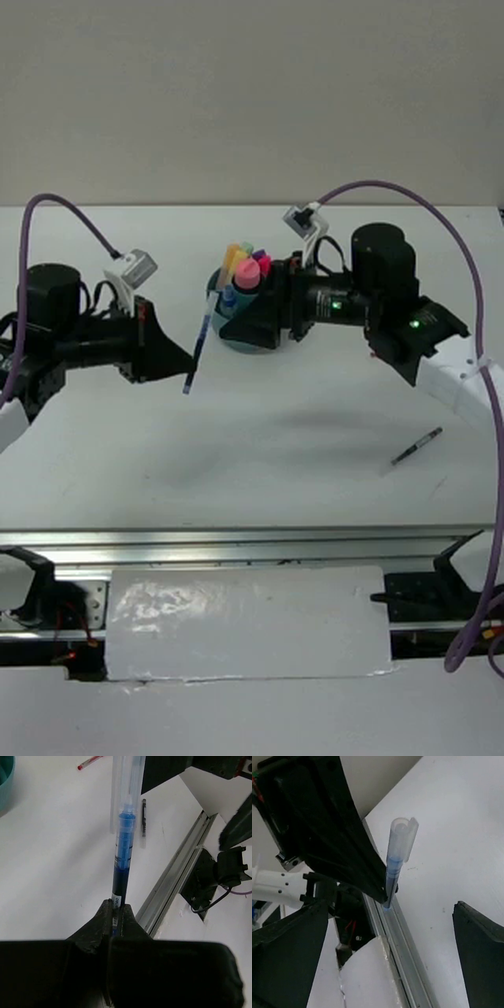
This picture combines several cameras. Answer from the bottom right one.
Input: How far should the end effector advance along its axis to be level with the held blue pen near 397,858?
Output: Approx. 2.6 centimetres.
